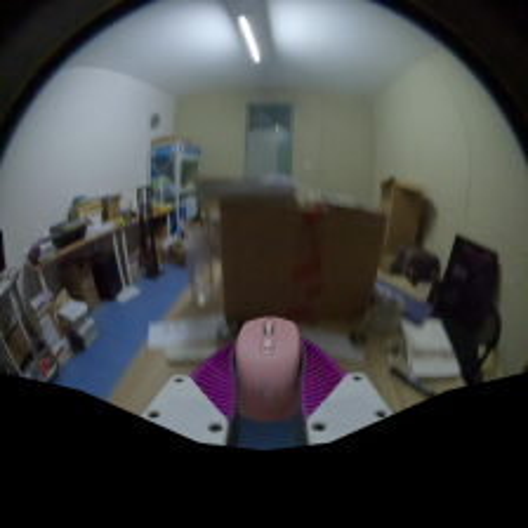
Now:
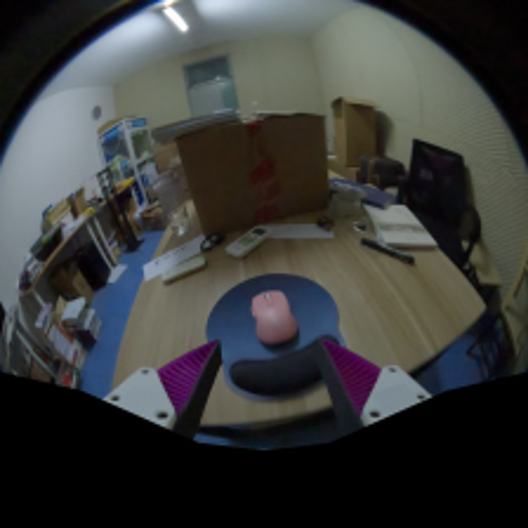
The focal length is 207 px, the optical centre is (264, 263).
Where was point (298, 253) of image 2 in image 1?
hidden
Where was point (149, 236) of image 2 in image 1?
[171, 270]
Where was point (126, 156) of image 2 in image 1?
[171, 180]
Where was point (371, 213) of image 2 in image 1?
[406, 332]
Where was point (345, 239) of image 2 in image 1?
[374, 364]
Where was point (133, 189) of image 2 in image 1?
[169, 217]
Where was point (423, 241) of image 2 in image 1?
[449, 371]
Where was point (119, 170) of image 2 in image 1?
[160, 192]
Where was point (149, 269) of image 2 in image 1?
[156, 334]
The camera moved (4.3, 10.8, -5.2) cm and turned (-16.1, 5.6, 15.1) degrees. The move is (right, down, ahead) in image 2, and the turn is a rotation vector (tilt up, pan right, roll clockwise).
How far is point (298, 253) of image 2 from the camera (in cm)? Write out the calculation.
Match in image 1: hidden, so can't triangulate
Estimated depth ≈ 48.0 cm
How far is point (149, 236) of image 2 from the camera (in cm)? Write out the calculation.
Match in image 1: (171, 270)
Lens distortion: too large to triangulate
Estimated depth ≈ 249.1 cm
